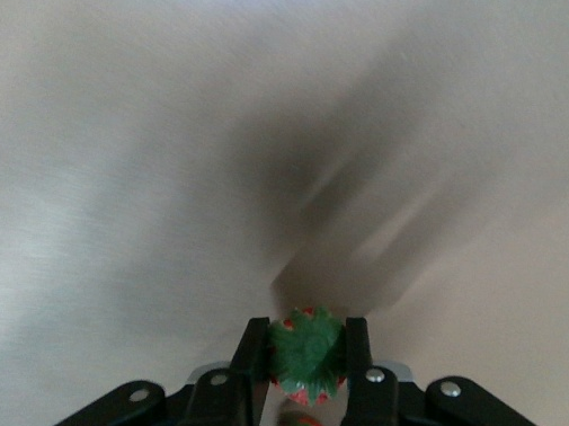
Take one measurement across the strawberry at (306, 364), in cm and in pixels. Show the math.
Real size ≈ 3.0 cm
Edges: (305, 309), (308, 404)
Size in pixels = √((308 - 305)² + (404 - 309)²) = 95 px
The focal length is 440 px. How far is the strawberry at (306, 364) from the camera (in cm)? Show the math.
Distance from the camera = focal length · real size / size in pixels = 440 · 3.0 / 95 = 13.9 cm
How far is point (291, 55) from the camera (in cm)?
13.4
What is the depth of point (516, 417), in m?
0.10
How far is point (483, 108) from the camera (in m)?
0.15
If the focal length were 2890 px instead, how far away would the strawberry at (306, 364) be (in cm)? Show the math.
Distance from the camera = focal length · real size / size in pixels = 2890 · 3.0 / 95 = 91.3 cm
